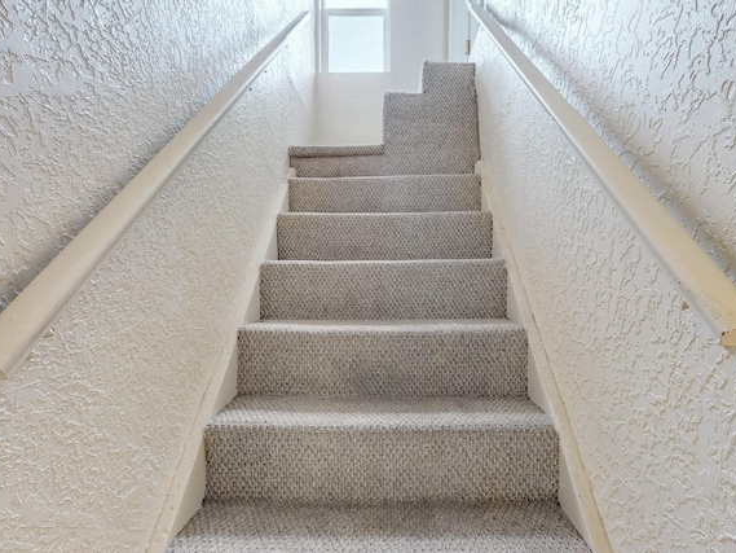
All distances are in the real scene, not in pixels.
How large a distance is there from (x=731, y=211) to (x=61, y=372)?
0.84m

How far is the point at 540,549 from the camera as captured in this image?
890 millimetres

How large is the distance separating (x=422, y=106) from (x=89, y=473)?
6.62ft

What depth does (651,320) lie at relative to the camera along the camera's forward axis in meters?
0.72

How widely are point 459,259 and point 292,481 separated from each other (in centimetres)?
91

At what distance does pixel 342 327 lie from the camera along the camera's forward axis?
1.32 m

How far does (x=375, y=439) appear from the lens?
106 centimetres

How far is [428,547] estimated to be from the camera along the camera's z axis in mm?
902

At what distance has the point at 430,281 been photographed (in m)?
1.50

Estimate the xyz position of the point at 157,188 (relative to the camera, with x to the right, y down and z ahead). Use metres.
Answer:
(-0.33, -0.14, 0.74)

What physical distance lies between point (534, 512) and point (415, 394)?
0.39 m

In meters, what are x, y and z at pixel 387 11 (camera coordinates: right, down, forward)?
(0.14, -1.92, 3.48)

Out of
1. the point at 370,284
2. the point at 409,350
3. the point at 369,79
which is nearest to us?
the point at 409,350

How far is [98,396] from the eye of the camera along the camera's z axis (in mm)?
698

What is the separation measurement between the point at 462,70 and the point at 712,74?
1.82 m

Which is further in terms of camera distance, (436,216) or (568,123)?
(436,216)

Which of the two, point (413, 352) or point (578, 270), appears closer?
point (578, 270)

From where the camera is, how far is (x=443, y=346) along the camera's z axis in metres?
1.28

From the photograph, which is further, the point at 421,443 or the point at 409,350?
the point at 409,350

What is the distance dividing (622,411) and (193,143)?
2.89ft

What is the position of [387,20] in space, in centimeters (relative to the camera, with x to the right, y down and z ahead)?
(14, -185, 347)

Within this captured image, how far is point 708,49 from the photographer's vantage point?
1.97 ft

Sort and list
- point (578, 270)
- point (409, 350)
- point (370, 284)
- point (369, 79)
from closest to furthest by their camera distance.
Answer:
1. point (578, 270)
2. point (409, 350)
3. point (370, 284)
4. point (369, 79)
